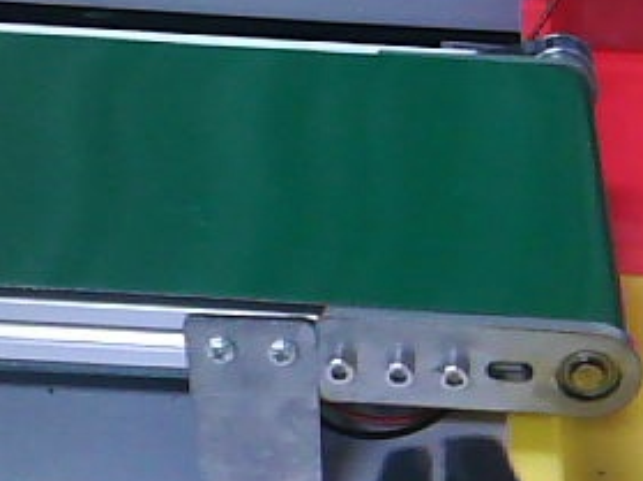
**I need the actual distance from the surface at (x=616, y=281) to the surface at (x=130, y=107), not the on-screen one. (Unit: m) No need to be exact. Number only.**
0.18

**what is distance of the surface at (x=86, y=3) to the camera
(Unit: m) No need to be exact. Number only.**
0.61

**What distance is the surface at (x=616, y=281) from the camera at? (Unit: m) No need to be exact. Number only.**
0.29

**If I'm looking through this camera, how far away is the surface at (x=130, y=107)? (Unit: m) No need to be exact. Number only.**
0.38

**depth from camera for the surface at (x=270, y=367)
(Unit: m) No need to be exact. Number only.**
0.30

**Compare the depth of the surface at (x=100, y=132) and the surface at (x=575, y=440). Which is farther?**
surface at (x=100, y=132)

